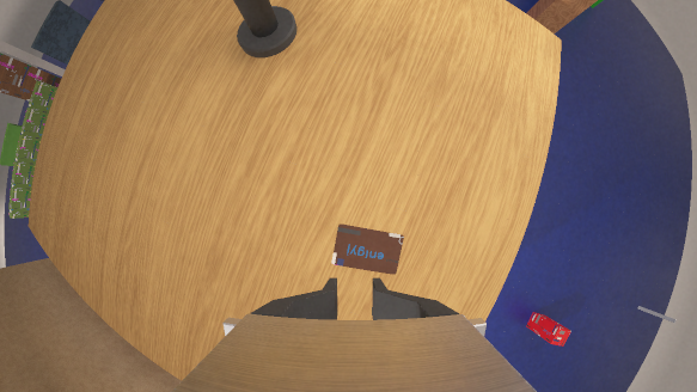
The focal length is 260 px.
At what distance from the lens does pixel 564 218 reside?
126.6cm

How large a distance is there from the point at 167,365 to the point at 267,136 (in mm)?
447

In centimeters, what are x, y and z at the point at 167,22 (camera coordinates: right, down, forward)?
(-34.3, -33.1, 33.0)

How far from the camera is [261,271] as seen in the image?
32.7cm

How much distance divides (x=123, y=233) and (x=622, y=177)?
280.5 centimetres

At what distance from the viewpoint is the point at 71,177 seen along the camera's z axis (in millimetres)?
326

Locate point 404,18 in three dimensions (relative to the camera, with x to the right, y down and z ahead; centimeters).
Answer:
(8.5, -27.6, 33.2)

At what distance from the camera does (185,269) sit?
326mm

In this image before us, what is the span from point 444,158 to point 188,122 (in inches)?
14.68

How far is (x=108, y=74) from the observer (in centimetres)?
32.9

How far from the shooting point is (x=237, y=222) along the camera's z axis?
0.327 m

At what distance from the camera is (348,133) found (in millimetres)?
329

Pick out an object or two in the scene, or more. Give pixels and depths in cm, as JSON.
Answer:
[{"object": "card", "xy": [367, 249], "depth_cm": 32.7}]

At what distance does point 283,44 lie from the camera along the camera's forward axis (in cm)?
31.9

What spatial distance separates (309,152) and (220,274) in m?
0.211
